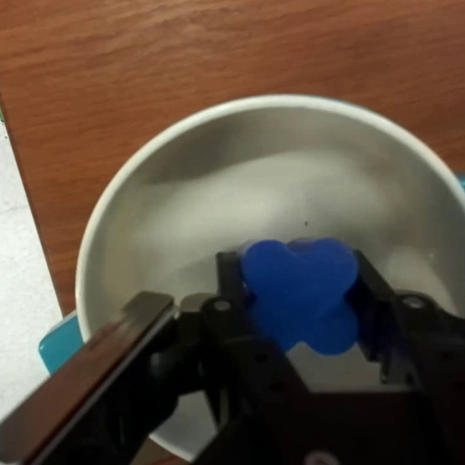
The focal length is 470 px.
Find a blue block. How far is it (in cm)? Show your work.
Position in the image: (301, 290)
Opposite edges: (299, 240), (300, 343)
Apparent size = √((300 - 299)² + (343 - 240)²) = 103 px
True size ≈ 3.3 cm
Depth = focal length · true size / apparent size = 470 · 3.3 / 103 = 15.1 cm
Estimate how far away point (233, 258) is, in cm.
15.7
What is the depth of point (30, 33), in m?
0.19
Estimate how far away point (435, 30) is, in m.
0.18
